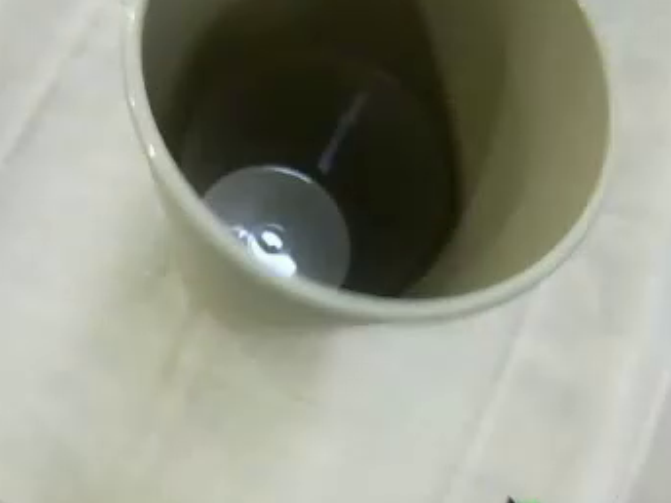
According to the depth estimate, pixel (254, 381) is 0.256 metres from the camera.
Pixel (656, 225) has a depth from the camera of 0.299 metres.
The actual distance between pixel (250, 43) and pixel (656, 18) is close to 0.247 metres.
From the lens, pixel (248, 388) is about 0.255 metres away.
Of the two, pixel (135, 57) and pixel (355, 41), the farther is pixel (355, 41).
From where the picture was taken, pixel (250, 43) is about 0.181 metres away.
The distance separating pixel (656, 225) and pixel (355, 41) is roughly 0.183 metres.
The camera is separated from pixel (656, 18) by 0.327 metres.
